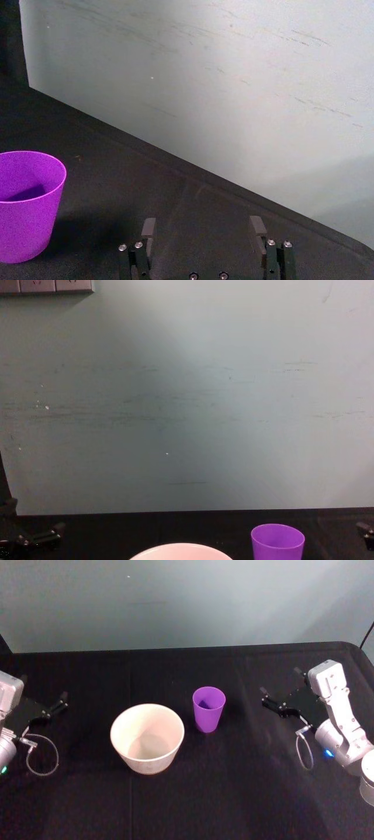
Query: Camera distance of the cup at 26,204? Reply in plain English.
Result: Judging by eye, the cup at 26,204 is 160 mm from the camera.
Query: Camera distance of the spot at pixel 41,124? Reply in plain English.
Result: Judging by eye, the spot at pixel 41,124 is 388 mm from the camera.
Query: Camera distance of the spot at pixel 239,128? Reply in plain English.
Result: Judging by eye, the spot at pixel 239,128 is 678 mm from the camera.
Query: Camera distance of the spot at pixel 68,43? Reply in plain English.
Result: Judging by eye, the spot at pixel 68,43 is 755 mm from the camera.
Query: Camera distance of the spot at pixel 286,30? Reply in plain English.
Result: Judging by eye, the spot at pixel 286,30 is 555 mm from the camera.
Query: Camera distance of the spot at pixel 282,73? Reply in plain English.
Result: Judging by eye, the spot at pixel 282,73 is 591 mm from the camera.
Query: Please tell me the depth of the spot at pixel 28,93 as seen from the camera. Reply in plain English.
Result: The spot at pixel 28,93 sits 460 mm from the camera.
